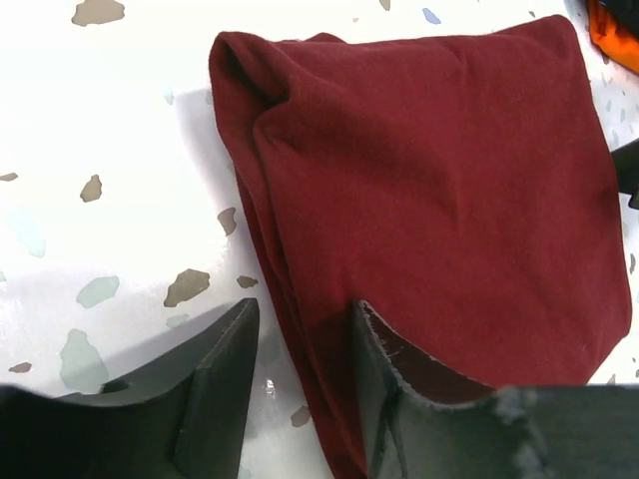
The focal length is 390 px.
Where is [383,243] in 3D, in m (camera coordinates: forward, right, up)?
(0.168, 0.025, -0.001)

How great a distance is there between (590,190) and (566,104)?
5.8cm

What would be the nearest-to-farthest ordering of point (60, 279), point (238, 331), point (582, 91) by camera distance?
point (238, 331) → point (60, 279) → point (582, 91)

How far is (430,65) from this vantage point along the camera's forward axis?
0.603 ft

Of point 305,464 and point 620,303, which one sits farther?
point 620,303

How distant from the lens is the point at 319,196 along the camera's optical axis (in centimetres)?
15.2

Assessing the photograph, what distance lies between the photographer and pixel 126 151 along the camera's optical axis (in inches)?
5.58

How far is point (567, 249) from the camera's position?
235 mm

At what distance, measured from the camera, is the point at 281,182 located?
145 millimetres

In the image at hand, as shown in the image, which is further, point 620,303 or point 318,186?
point 620,303

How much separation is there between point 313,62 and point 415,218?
3.17 inches

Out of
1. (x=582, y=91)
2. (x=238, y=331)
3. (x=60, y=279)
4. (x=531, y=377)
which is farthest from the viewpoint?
(x=582, y=91)

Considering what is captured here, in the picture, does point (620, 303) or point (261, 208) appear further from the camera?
point (620, 303)

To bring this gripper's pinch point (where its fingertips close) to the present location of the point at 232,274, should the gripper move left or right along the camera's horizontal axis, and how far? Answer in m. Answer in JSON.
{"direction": "left", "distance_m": 0.030}

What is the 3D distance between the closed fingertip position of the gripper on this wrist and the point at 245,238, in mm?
39

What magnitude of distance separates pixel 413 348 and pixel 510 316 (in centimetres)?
13.2

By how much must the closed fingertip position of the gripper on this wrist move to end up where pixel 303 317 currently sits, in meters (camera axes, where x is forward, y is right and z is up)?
(0.000, -0.001, -0.004)

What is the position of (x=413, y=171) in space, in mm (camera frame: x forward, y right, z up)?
(174, 39, 32)

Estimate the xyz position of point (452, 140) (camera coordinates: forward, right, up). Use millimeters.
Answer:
(193, 63, 51)

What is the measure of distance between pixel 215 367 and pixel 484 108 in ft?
0.64

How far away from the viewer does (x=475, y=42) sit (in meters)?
0.20

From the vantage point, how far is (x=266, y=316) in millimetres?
163

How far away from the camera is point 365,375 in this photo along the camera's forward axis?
3.79 inches

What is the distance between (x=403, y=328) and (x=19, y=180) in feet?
0.50

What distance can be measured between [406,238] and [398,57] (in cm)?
8.1

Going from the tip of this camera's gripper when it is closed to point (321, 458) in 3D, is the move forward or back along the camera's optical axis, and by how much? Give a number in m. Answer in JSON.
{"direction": "forward", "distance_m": 0.020}

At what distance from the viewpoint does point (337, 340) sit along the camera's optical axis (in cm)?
15.3
